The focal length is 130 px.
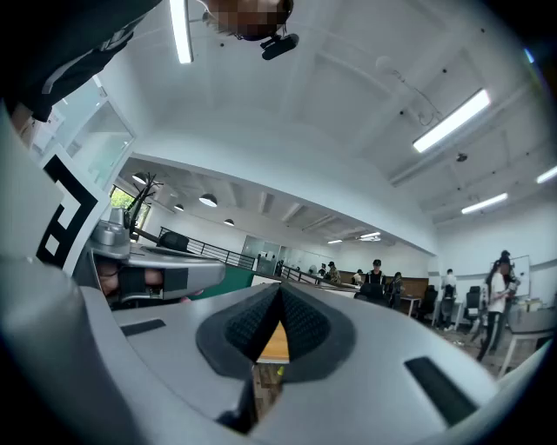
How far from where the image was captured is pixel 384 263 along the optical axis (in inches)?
169.29

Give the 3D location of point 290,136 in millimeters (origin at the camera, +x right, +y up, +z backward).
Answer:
(188, 1541, -2163)

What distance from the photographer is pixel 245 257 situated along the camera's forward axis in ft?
19.902

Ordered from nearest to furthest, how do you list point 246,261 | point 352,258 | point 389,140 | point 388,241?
point 389,140, point 388,241, point 352,258, point 246,261

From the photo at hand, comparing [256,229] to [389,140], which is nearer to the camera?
[389,140]

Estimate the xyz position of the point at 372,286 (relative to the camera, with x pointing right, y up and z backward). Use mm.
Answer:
(1175, -841, -1356)

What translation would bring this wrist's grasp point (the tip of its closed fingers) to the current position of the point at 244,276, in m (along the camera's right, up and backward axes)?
(-0.394, -0.600, -1.308)

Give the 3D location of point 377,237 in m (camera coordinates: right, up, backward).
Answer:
(3.920, -0.712, -4.576)

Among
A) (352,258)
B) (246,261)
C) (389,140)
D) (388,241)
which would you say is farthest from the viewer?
(246,261)

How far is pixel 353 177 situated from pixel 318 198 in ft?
3.369

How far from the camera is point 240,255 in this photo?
5.977 metres

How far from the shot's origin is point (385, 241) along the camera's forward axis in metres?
4.557

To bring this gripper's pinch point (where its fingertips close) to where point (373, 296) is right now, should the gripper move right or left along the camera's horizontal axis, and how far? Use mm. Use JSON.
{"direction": "right", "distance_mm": 1163}

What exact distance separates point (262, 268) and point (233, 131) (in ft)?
18.619

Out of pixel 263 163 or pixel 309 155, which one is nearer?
pixel 263 163

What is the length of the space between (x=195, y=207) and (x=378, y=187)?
702.5cm

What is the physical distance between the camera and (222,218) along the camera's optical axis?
233.86 inches

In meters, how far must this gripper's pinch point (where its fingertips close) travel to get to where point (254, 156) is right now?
2.107

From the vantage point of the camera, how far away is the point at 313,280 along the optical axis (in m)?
3.554

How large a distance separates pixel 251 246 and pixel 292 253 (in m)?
2.001

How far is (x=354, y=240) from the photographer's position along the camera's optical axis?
5275mm

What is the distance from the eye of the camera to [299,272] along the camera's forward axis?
4465 millimetres

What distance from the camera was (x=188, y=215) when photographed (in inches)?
220.67

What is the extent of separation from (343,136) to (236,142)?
201.0 centimetres

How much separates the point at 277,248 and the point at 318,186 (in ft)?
15.791

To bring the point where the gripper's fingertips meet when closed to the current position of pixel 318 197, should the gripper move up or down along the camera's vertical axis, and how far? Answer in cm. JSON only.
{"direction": "up", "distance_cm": 39.9}

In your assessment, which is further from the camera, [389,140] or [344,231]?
[344,231]
